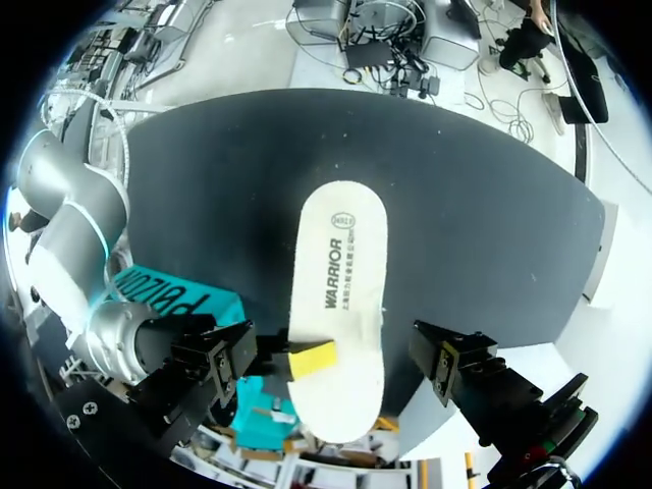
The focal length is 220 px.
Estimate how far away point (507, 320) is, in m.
0.296
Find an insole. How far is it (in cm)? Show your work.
Position in the image: (340, 260)
Endpoints: (290, 311), (382, 313)
Size in pixels = sqrt((382 - 290)**2 + (313 - 311)**2) = 92 px
Actual size ~ 6.9 cm
Depth = focal length * actual size / size in pixels = 220 * 6.9 / 92 = 16.5 cm
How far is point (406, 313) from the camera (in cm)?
32.2
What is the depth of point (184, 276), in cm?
37.8
